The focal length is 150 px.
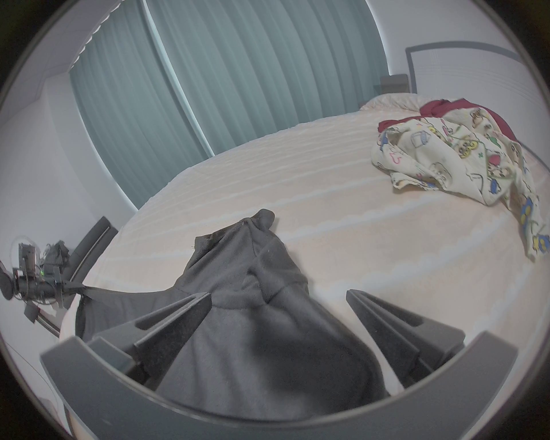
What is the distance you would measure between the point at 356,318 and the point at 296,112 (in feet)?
4.567

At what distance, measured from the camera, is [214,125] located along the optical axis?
3.711 feet

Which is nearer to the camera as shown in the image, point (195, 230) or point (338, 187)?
point (338, 187)

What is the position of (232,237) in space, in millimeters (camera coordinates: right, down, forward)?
(-57, 23, 196)

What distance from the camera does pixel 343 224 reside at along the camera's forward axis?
165 millimetres

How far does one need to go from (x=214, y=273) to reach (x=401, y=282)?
7.47 inches

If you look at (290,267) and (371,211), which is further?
(371,211)

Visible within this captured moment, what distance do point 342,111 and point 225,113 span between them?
3.330 feet

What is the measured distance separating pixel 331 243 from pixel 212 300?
0.139 meters

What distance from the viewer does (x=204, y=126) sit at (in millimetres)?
1127

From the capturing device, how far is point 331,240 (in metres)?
0.155

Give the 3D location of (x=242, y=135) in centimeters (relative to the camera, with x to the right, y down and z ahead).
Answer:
(-28.9, -75.2, 120.0)

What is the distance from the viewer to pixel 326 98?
986 millimetres

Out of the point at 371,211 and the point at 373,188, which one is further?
the point at 373,188

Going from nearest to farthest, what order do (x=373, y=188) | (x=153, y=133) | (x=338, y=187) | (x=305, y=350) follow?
(x=305, y=350) → (x=373, y=188) → (x=338, y=187) → (x=153, y=133)

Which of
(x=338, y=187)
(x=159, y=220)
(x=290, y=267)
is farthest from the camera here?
(x=159, y=220)

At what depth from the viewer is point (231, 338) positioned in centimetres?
10.3

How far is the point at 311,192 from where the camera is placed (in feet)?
0.771

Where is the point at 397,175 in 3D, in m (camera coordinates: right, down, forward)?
(0.178, -0.065, 0.172)

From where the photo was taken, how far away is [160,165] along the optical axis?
134.6cm

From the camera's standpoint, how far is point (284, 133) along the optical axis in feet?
2.490

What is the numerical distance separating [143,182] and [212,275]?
6.983 ft

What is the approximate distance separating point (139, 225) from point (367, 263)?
0.734 meters
